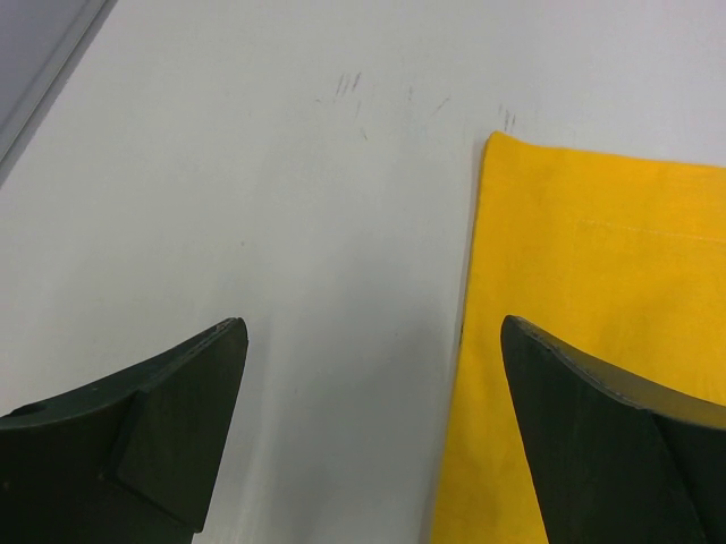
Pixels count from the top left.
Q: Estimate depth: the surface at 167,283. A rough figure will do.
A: Around 8 inches.
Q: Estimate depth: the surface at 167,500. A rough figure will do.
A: Around 4 inches.
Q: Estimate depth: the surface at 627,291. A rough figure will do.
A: Around 8 inches.
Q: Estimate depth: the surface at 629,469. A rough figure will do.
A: Around 3 inches.
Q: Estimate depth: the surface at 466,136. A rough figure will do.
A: Around 9 inches.
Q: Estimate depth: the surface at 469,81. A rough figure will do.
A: Around 10 inches.
